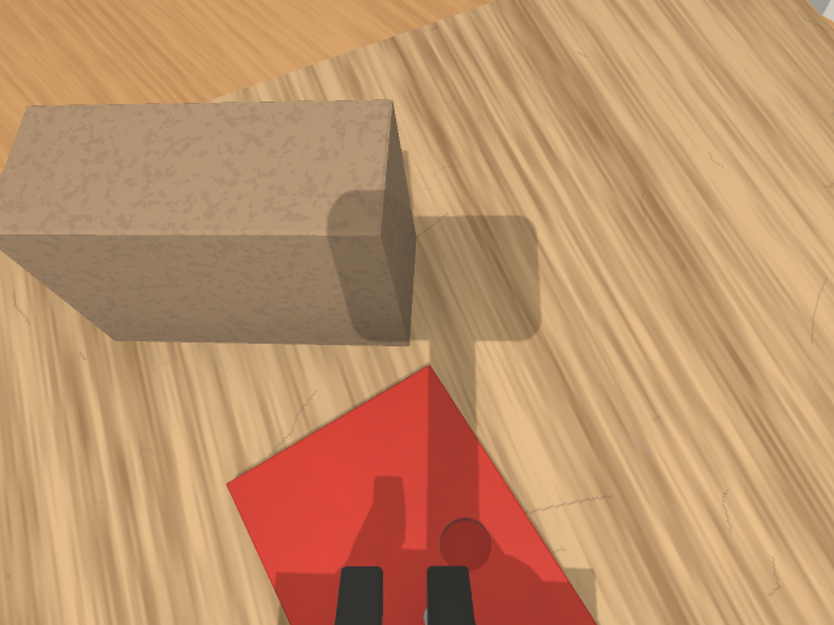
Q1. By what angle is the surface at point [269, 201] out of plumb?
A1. around 90 degrees

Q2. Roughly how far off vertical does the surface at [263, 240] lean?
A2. around 2 degrees

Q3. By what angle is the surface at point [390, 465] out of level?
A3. around 0 degrees

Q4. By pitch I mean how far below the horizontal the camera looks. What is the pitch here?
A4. around 65 degrees

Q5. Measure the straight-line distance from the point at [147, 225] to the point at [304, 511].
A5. around 0.09 m

